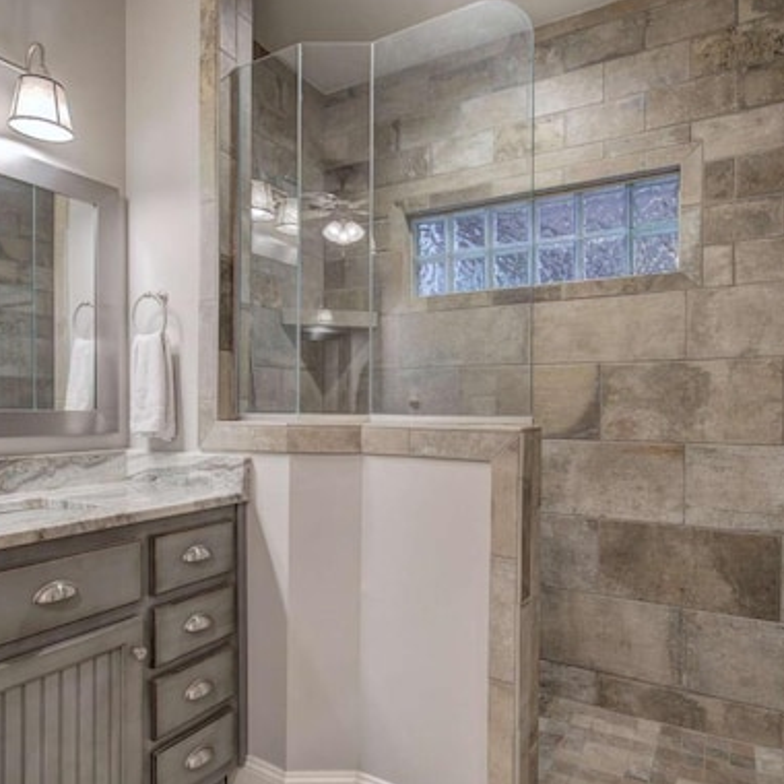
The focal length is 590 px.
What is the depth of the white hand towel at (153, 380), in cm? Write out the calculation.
Edges: (153, 332), (153, 438)
Actual size ≈ 38.0 cm
Size in pixels = 438 − 332 = 106 px
Depth = focal length × actual size / size in pixels = 590 × 38.0 / 106 = 211.5 cm
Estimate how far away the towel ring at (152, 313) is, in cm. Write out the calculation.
Edges: (149, 291), (149, 333)
Actual size ≈ 15.8 cm
Size in pixels = 333 − 291 = 42 px
Depth = focal length × actual size / size in pixels = 590 × 15.8 / 42 = 222.0 cm
